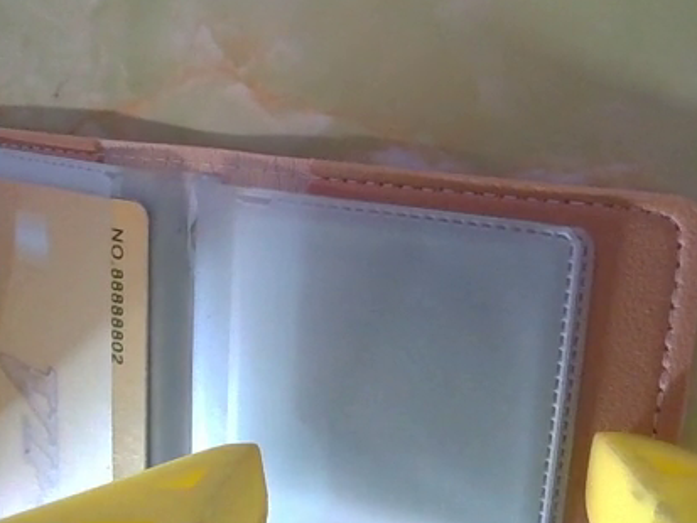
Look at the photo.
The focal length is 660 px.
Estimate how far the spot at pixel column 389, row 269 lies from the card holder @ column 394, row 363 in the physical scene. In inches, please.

0.6 inches

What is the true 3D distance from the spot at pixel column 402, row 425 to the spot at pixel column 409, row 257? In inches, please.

1.1 inches

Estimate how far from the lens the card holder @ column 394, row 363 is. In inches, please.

4.2 inches

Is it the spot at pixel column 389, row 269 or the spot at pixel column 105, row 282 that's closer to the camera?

The spot at pixel column 389, row 269

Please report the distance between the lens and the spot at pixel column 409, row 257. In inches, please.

4.0 inches

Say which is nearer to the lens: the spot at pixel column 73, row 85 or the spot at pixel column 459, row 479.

The spot at pixel column 459, row 479

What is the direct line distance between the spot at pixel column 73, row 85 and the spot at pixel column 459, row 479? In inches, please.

4.0 inches

